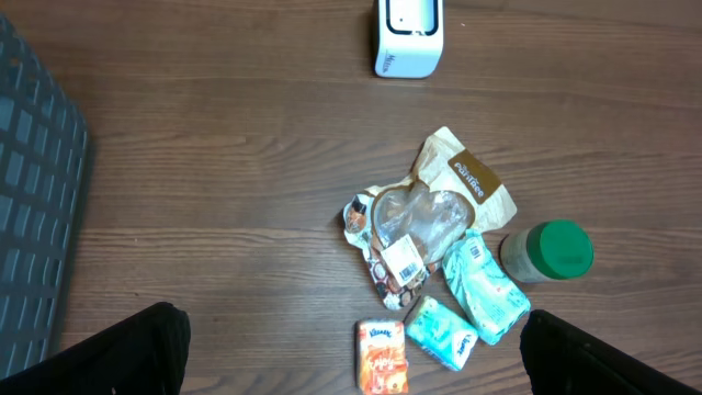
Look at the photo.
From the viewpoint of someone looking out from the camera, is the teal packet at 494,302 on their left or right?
right
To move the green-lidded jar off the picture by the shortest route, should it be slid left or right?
right
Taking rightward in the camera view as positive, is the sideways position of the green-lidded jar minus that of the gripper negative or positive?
positive
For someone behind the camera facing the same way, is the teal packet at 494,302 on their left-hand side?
no
